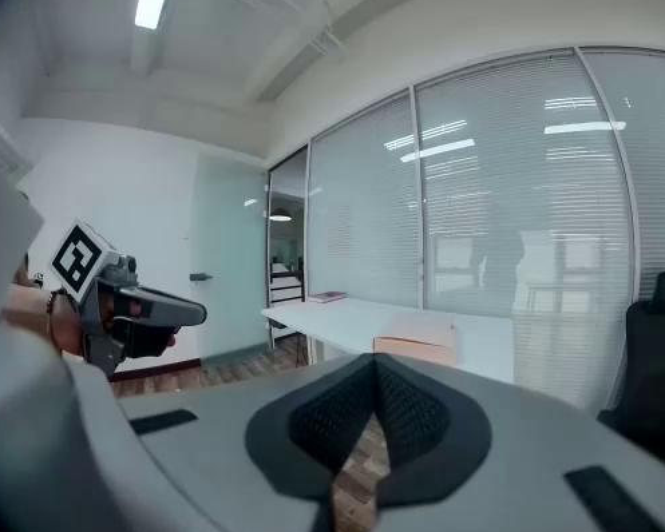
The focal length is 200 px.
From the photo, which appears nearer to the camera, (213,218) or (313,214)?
(313,214)

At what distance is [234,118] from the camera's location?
7.579 feet

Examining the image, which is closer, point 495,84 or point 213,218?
point 495,84

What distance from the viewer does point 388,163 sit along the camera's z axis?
122.7 centimetres

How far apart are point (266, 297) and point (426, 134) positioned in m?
2.477

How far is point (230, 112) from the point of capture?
2.263 meters

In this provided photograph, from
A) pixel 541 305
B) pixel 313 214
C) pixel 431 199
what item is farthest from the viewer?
pixel 313 214

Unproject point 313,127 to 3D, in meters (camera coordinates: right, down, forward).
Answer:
(-0.240, -1.407, 1.831)

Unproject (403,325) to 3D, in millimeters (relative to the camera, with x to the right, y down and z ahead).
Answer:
(243, 213, 667)

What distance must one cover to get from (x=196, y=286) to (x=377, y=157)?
2216 millimetres

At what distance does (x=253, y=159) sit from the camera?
8.134 ft

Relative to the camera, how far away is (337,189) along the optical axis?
1.583 metres

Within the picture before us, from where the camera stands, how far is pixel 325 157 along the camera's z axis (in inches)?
66.74

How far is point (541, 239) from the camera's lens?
2.027 feet

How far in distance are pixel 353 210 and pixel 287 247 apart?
1537 millimetres

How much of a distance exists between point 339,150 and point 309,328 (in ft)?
4.708

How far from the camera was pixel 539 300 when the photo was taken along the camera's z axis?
63.3cm

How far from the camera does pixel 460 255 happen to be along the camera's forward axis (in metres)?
0.926

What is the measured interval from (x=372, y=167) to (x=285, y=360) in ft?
7.531

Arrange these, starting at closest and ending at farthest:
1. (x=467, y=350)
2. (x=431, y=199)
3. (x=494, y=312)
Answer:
(x=467, y=350)
(x=494, y=312)
(x=431, y=199)

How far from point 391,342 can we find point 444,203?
0.840m

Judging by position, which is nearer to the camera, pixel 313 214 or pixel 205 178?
pixel 313 214

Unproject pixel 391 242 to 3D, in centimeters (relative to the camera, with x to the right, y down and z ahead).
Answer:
(37.4, -14.9, 124.4)
